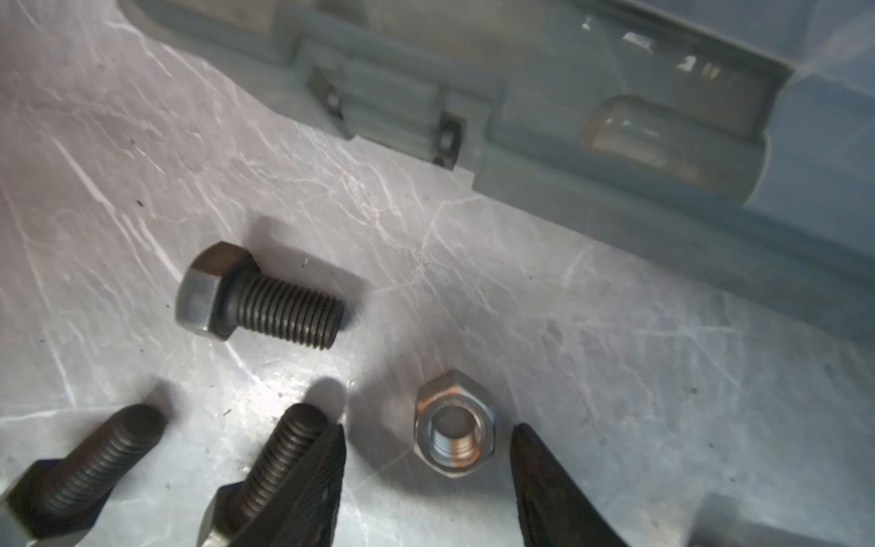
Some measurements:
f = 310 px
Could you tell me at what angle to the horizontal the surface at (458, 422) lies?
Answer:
4°.
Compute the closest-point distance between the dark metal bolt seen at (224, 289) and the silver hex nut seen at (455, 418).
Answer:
29 mm.
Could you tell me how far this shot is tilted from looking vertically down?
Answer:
4°.
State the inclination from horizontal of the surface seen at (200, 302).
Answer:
6°.
